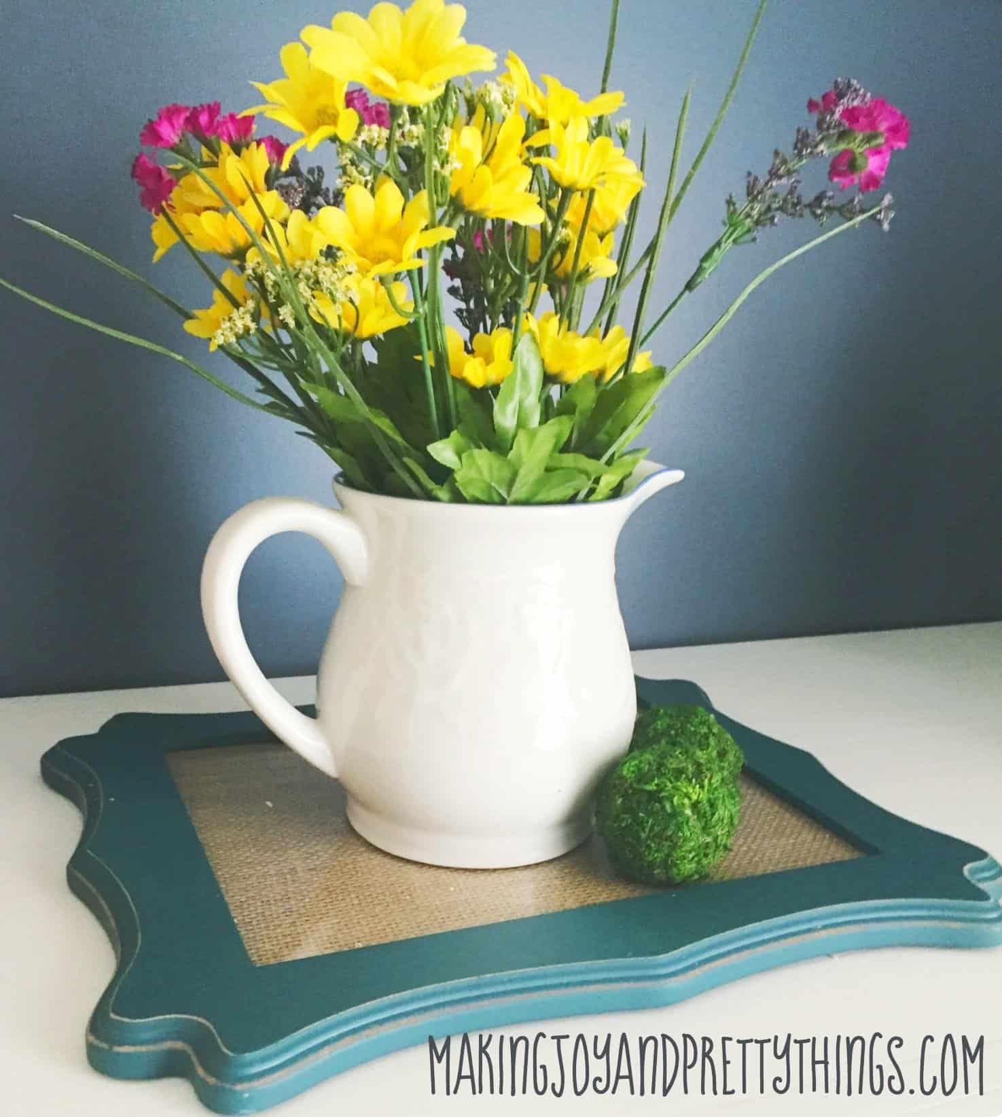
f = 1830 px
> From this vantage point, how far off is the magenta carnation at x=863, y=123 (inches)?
~30.2 in
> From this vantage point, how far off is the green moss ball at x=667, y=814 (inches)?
~29.7 in
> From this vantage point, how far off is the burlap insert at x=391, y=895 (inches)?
~30.2 in
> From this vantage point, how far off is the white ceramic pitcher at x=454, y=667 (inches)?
~30.2 in
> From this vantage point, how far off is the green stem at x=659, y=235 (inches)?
~29.8 in
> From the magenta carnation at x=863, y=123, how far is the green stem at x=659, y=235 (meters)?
~0.100 m
